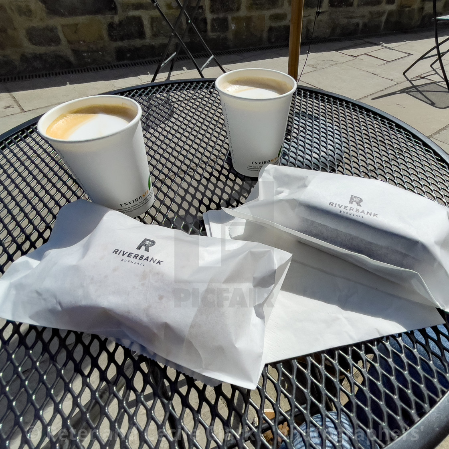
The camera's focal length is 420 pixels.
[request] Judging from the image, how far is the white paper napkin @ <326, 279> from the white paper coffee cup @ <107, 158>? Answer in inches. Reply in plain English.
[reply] Taking depth into account, the white paper napkin @ <326, 279> and the white paper coffee cup @ <107, 158> are 8 inches apart.
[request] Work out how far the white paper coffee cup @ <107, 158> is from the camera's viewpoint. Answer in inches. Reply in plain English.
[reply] From the viewpoint of this photo, the white paper coffee cup @ <107, 158> is 13 inches away.
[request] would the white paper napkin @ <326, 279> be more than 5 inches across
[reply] yes
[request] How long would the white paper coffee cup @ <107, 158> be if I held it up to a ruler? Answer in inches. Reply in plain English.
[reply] Tip to tip, the white paper coffee cup @ <107, 158> measures about 4 inches.
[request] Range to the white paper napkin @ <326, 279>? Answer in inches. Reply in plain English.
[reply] The white paper napkin @ <326, 279> is at a depth of 13 inches.
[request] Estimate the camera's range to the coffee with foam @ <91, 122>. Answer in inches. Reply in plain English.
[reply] Along the camera's viewing axis, the coffee with foam @ <91, 122> is 14 inches out.
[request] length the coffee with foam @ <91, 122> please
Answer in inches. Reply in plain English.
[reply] Along its longest axis, the coffee with foam @ <91, 122> measures 3 inches.
